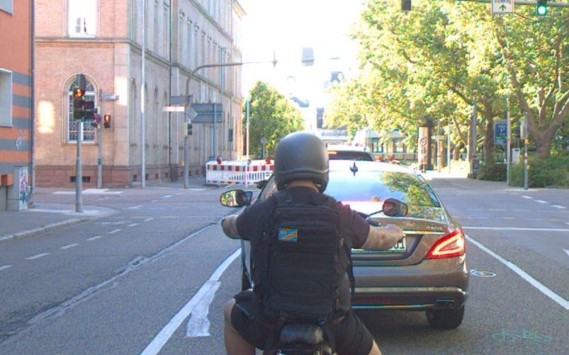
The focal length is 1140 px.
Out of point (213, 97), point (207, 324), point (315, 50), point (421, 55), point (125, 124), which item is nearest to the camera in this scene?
point (207, 324)

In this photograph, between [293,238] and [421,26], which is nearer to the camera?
[293,238]

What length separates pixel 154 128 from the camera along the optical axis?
55.7m

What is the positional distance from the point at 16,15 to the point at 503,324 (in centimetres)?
2226

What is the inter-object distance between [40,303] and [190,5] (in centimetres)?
5474

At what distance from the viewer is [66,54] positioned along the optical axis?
4874cm

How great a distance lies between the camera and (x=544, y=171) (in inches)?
2145

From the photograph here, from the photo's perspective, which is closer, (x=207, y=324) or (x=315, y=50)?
(x=207, y=324)

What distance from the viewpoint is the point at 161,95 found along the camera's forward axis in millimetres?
57762

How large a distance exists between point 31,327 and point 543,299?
5.28 m

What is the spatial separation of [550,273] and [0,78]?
59.0 feet

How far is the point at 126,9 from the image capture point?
48.5 meters

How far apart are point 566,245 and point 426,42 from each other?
51290 mm

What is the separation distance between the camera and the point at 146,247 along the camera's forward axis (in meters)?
19.6

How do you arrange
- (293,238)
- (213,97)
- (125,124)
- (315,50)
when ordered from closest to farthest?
1. (293,238)
2. (125,124)
3. (315,50)
4. (213,97)

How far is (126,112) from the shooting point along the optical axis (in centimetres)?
4861

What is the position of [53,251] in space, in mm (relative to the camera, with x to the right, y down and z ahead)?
(-3742, 1146, 18912)

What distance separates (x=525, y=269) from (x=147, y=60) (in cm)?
4011

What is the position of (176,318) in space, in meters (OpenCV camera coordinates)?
(-1.01, 1.26, 10.84)

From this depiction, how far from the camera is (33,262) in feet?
55.5

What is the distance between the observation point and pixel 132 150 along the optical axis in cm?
4997

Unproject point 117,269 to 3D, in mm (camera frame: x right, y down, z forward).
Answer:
(-2278, 1201, 15890)

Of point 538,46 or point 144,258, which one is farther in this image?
point 538,46
